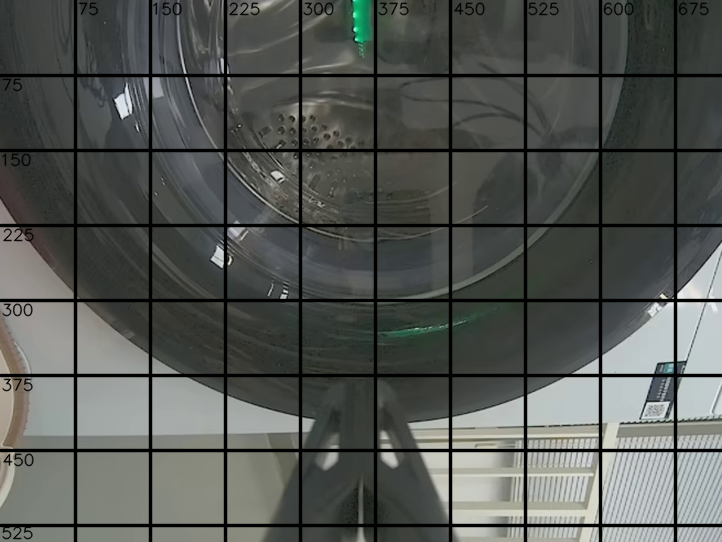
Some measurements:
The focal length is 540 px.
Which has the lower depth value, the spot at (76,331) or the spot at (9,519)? The spot at (76,331)
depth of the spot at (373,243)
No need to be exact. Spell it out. Forty-three centimetres
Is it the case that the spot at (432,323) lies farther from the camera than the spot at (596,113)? Yes
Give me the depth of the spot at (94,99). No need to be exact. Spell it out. Thirty-five centimetres
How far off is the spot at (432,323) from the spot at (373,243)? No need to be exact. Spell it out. Eight centimetres
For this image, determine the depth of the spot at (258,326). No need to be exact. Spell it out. Forty-two centimetres
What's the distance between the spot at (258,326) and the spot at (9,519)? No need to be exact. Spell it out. Forty-nine centimetres
